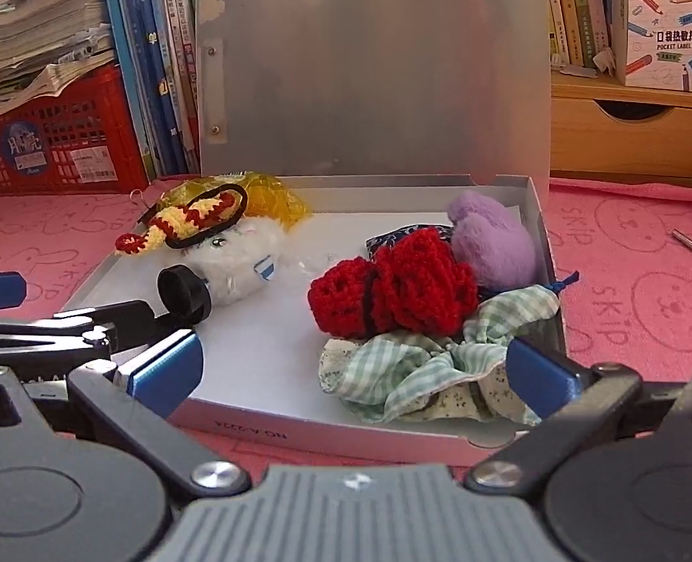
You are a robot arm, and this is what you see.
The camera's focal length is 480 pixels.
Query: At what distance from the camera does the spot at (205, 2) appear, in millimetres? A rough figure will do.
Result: 374
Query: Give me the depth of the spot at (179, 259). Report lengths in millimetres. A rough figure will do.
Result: 303
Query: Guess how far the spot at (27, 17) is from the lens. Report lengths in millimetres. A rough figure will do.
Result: 380
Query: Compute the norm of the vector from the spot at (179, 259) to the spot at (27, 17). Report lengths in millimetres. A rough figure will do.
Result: 363
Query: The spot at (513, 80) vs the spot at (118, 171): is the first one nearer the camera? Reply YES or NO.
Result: YES
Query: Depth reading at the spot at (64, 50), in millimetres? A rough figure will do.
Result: 374
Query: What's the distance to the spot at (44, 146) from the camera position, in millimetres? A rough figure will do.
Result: 482
